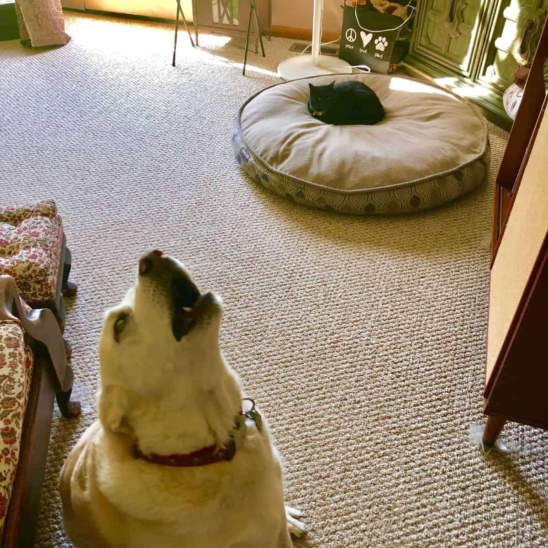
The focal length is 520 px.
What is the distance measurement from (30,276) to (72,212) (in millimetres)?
850

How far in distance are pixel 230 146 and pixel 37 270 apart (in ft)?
4.63

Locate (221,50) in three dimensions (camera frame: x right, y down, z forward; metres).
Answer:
(-0.36, -1.53, 3.56)

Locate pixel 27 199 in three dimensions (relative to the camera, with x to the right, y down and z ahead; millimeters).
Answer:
(-1028, -311, 2166)

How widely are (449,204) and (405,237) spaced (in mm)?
308

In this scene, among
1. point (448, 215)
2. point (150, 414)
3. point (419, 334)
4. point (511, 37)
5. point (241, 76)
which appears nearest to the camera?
point (150, 414)

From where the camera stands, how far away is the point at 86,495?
34.9 inches

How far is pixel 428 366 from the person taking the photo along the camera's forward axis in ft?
5.03

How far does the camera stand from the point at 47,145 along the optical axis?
254 centimetres

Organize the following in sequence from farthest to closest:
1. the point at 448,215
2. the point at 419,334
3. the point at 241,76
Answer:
the point at 241,76 → the point at 448,215 → the point at 419,334

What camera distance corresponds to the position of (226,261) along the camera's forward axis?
6.26 ft

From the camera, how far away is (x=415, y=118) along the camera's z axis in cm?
241

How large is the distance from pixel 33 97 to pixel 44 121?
1.08 ft

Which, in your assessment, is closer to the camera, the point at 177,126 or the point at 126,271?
the point at 126,271

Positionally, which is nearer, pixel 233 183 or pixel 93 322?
pixel 93 322

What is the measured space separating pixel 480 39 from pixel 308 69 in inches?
39.1

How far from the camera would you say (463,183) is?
81.6 inches

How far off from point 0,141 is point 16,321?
1845mm

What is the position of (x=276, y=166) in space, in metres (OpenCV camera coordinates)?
(0.01, -0.44, 2.15)

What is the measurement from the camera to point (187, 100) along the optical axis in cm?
293

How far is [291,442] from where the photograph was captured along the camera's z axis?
53.3 inches

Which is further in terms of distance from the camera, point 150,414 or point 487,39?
point 487,39

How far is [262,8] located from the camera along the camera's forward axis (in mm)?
3611
